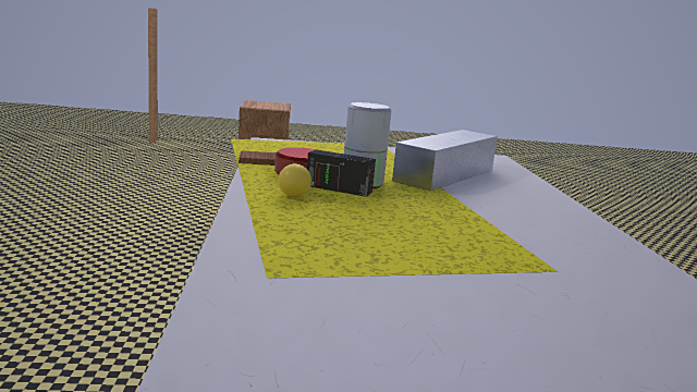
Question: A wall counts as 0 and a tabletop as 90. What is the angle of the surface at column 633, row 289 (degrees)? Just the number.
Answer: 90

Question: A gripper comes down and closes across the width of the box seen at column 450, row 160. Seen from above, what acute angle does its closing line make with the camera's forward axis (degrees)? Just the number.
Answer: 53

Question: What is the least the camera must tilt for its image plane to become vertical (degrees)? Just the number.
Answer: 16

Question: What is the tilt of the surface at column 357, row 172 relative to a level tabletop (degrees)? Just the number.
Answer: 90

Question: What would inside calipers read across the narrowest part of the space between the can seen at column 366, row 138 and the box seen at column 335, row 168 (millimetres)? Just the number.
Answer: 7

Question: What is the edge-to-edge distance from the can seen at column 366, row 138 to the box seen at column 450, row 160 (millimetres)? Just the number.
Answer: 24

